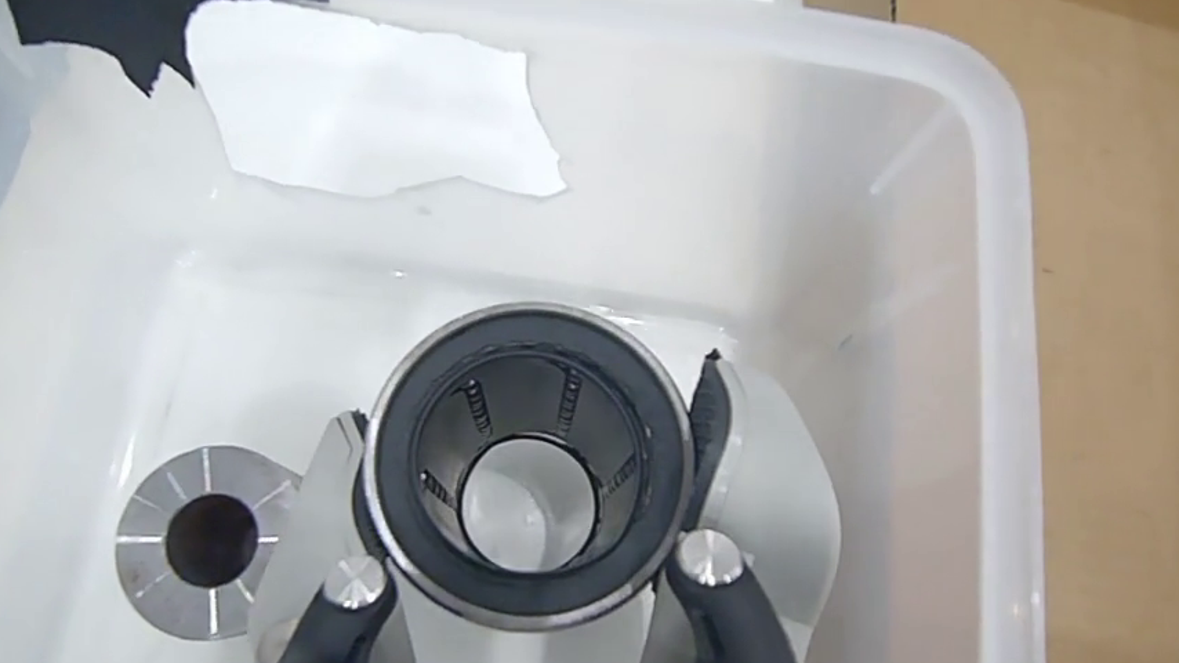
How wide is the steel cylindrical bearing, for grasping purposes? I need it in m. 0.051 meters.
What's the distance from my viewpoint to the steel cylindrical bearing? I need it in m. 0.105 meters.
